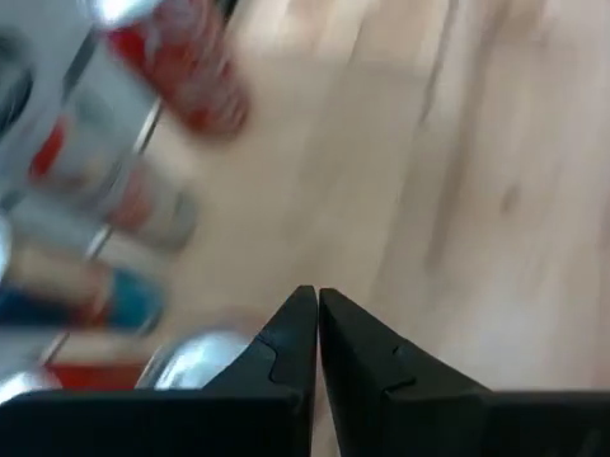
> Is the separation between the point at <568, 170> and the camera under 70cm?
Yep.
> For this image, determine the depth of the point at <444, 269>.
Maybe 30.0cm.
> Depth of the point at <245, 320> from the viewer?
I'd estimate 26.3cm.
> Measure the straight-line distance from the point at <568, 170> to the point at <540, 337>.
Close to 12.3cm.
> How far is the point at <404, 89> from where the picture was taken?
It's 29.7cm away.
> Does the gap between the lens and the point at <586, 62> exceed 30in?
Nope.
